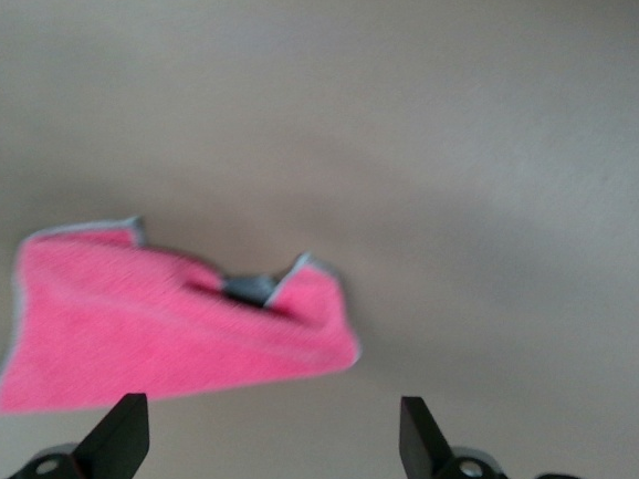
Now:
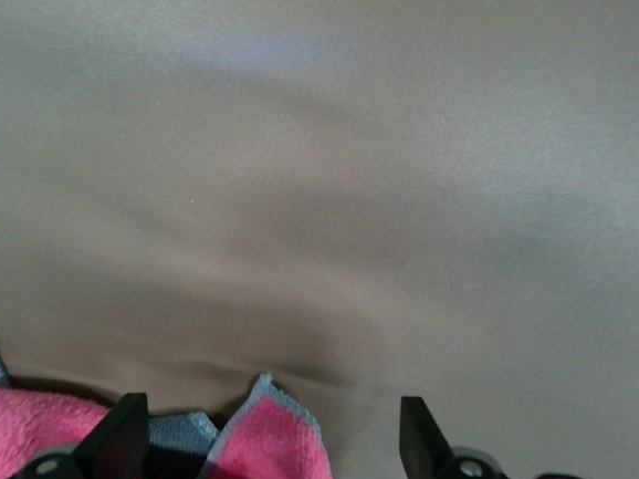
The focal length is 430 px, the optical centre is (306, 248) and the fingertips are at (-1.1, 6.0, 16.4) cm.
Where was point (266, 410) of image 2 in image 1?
[307, 271]
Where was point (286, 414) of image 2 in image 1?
[319, 272]
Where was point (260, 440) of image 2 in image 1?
[302, 286]
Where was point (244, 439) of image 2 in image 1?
[293, 286]
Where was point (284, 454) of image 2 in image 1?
[316, 294]
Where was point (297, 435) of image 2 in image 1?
[324, 284]
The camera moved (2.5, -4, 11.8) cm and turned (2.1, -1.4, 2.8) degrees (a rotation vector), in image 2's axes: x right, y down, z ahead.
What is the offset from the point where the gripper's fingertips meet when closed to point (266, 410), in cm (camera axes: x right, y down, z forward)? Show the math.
Same point in image 1: (307, 271)
Lens distortion: small
Corrected for the turn = (307, 271) rotated by (-2.1, 1.4, -2.8) degrees = (319, 287)
Parallax in y = 287 - 410 = -123 px
Pixels from centre = 287 - 248 = 39 px
Depth = (focal length × move down - pixels from centre × move ahead) / parallax = (430 × (-4) - 39 × 11.8) / (-123) = (-1720 - 460.2) / (-123) = -2180.2 / (-123) = 17.7 cm
Right of the camera = (x - centre x) × depth / focal length = (266 - 306) × 17.7 / 430 = -1.6 cm
Down from the camera = (y - centre y) × depth / focal length = (410 - 248) × 17.7 / 430 = 6.7 cm
Offset = (right, down, depth) - fingertips = (-1.6, 6.7, 17.7) - (-1.1, 6.0, 16.4) = (-0.5, 0.7, 1.3) cm
If I closed now, would that point be between the fingertips? maybe
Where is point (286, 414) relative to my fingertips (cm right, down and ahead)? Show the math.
Same point in image 1: (319, 272)
Lens distortion: small
Corrected for the turn = (319, 272) rotated by (-2.1, 1.4, -2.8) degrees = (331, 287)
Parallax in y = 287 - 414 = -127 px
Pixels from centre = 287 - 248 = 39 px
Depth = (focal length × move down - pixels from centre × move ahead) / parallax = (430 × (-4) - 39 × 11.8) / (-127) = (-1720 - 460.2) / (-127) = -2180.2 / (-127) = 17.2 cm
Right of the camera = (x - centre x) × depth / focal length = (286 - 306) × 17.2 / 430 = -0.8 cm
Down from the camera = (y - centre y) × depth / focal length = (414 - 248) × 17.2 / 430 = 6.6 cm
Offset = (right, down, depth) - fingertips = (-0.8, 6.6, 17.2) - (-1.1, 6.0, 16.4) = (0.3, 0.6, 0.8) cm
If I closed now, would that point be between the fingertips? maybe
